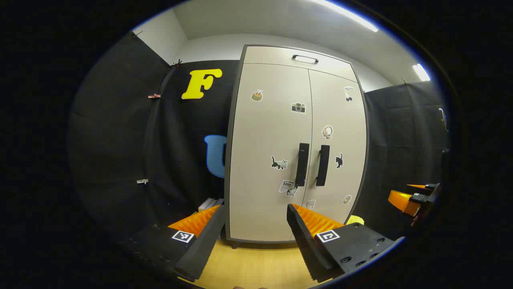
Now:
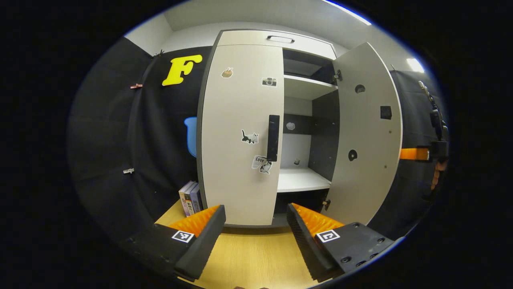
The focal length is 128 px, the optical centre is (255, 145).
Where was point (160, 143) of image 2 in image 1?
[177, 157]
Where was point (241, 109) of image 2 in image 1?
[272, 135]
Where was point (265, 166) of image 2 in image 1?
[291, 190]
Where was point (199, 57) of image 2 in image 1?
[219, 71]
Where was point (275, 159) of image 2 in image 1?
[302, 184]
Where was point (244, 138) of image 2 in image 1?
[274, 164]
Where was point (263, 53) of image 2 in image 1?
[290, 76]
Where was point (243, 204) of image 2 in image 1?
[266, 224]
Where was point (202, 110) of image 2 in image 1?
[232, 133]
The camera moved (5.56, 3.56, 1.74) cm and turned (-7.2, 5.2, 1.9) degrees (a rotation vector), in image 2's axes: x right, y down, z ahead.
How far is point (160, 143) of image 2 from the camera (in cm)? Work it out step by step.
Same point in image 1: (177, 157)
Lens distortion: too large to triangulate
Depth by eye ~ 72.7 cm
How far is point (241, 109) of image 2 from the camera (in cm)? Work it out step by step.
Same point in image 1: (272, 135)
Lens distortion: too large to triangulate
Depth by eye ~ 37.4 cm
